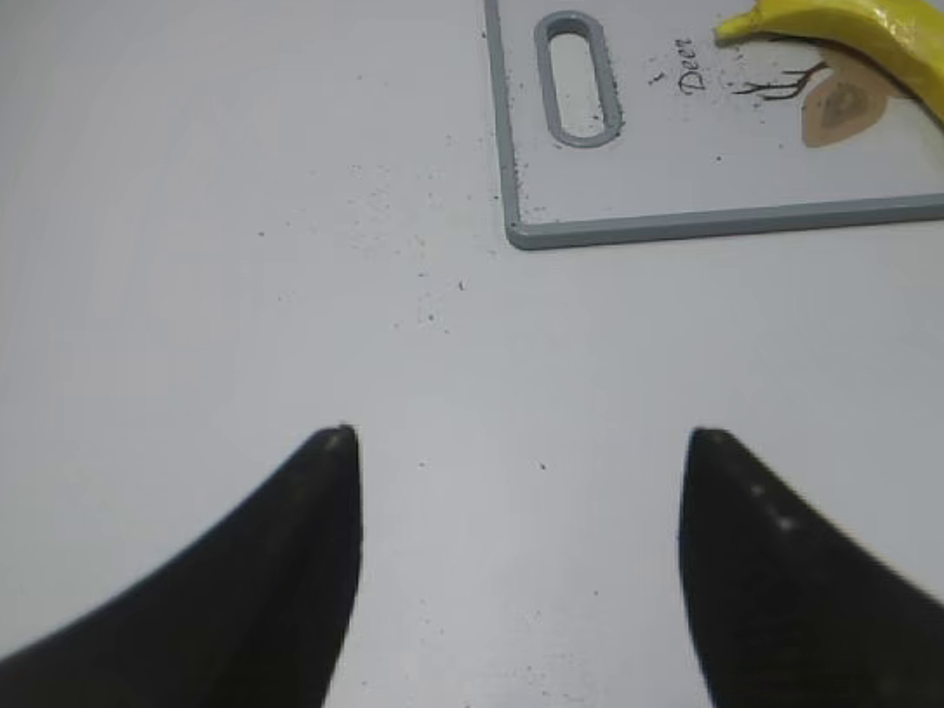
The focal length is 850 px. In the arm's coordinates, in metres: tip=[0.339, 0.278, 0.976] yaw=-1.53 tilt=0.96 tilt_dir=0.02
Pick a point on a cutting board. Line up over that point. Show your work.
Cutting board: at (687, 150)
Where the gripper would land: below the image
Offset right in the image ≈ 0.097 m
Offset up in the image ≈ 0.260 m
Image right, in the arm's axes = (cos(yaw), sin(yaw)) = (cos(-1.53), sin(-1.53)) = (0.041, -0.999)
Image up, in the arm's axes = (-sin(yaw), cos(yaw)) = (0.999, 0.041)
Move = offset right × image right + offset up × image up = 0.097 × (0.041, -0.999) + 0.260 × (0.999, 0.041) = (0.264, -0.086) m
New position = tip + move = (0.339, 0.278) + (0.264, -0.086) = (0.603, 0.192) m
Length of the move = √(0.264² + (-0.086)²) = 0.278 m
Lined up before moving (within 0.02 m)? 0.278 ≥ 0.02, so no
